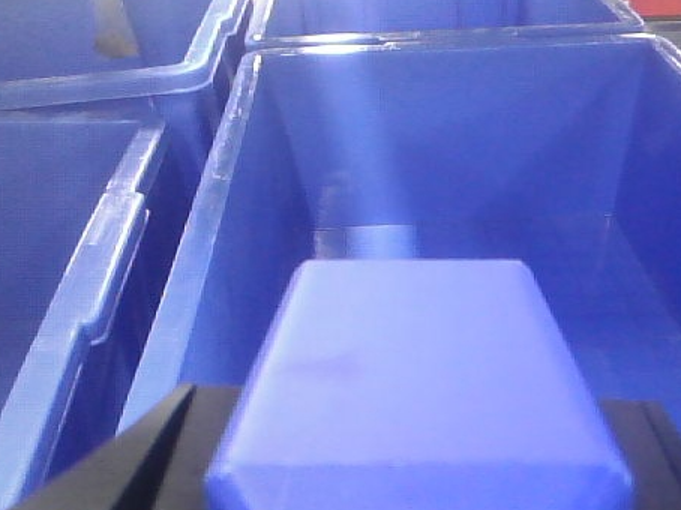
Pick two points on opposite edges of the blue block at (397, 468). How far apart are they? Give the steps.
True span ≈ 4.1 cm
Endpoints: (210, 468), (626, 468)
Apparent span = 626 - 210 = 416 px
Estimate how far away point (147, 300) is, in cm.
43.9
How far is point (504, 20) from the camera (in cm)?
103.0
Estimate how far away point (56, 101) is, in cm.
51.7
